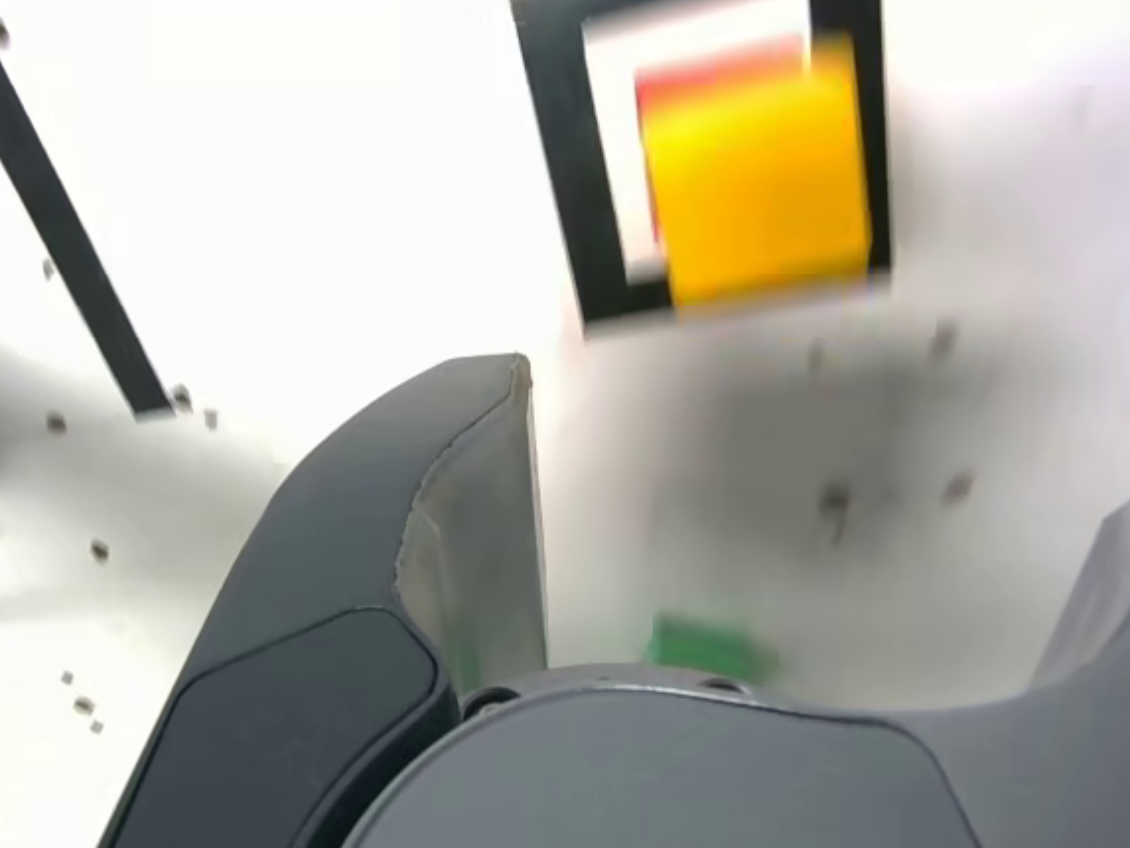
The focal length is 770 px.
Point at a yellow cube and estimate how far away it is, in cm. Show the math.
Position in the image: (756, 164)
Edge pixels: (653, 191), (861, 158)
Size in the image = sqrt((861 - 653)^2 + (191 - 158)^2) = 211 px
Actual size ≈ 4.7 cm
Depth = focal length * actual size / size in the image = 770 * 4.7 / 211 = 17.2 cm
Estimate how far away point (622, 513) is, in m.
0.293
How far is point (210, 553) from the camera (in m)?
0.342
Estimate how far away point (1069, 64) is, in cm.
20.1
